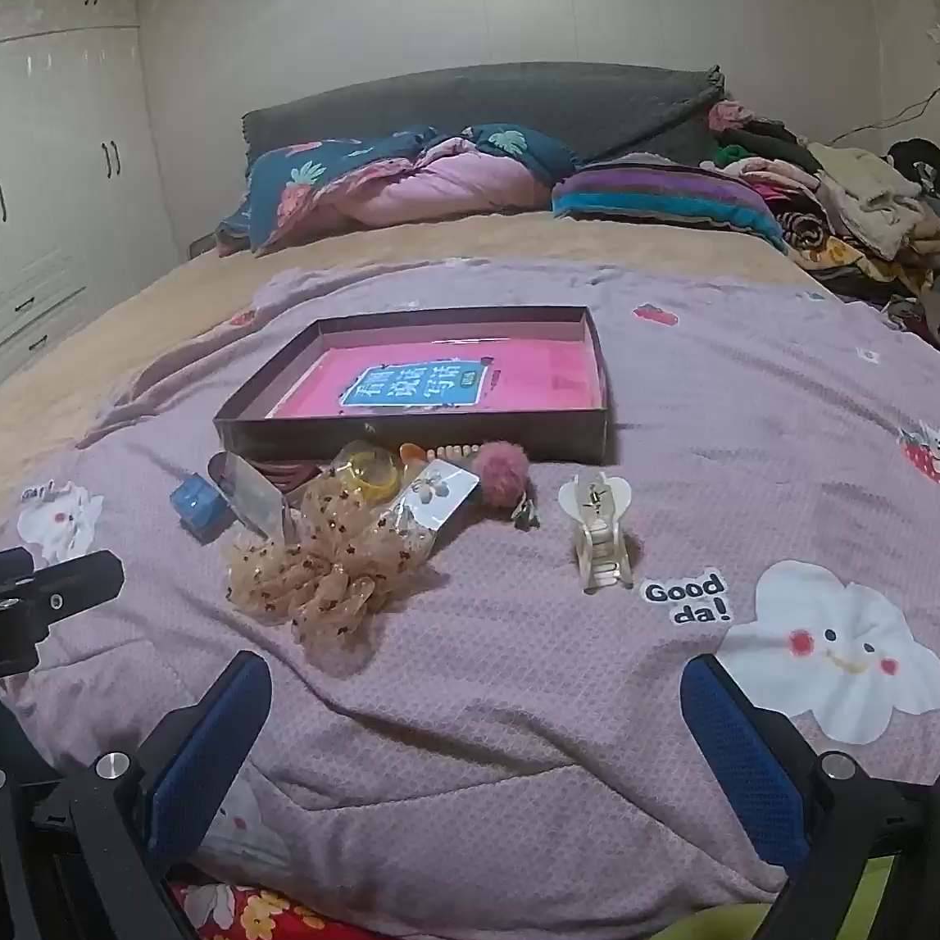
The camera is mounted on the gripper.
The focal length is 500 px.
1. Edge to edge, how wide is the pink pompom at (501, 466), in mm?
I'd say 32 mm.
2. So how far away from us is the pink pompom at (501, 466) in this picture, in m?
Close to 0.297 m.
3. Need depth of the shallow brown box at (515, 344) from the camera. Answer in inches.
Roughly 19.6 in.
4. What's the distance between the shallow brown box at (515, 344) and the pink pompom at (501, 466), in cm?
Somewhere around 25.0 cm.
